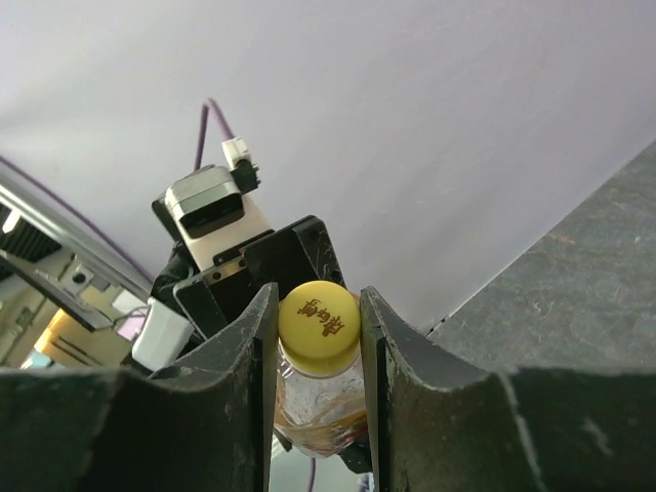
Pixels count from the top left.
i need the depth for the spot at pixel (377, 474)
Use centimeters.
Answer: The spot at pixel (377, 474) sits about 11.0 cm away.
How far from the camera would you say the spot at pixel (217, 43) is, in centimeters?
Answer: I'd say 65.0 cm.
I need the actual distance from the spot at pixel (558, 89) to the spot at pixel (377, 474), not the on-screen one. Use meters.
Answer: I get 0.724 m.
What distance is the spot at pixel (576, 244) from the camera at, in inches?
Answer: Roughly 23.1 in from the viewpoint.
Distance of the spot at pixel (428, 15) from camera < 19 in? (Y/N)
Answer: N
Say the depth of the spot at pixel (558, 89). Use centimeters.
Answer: It's 64.8 cm away.
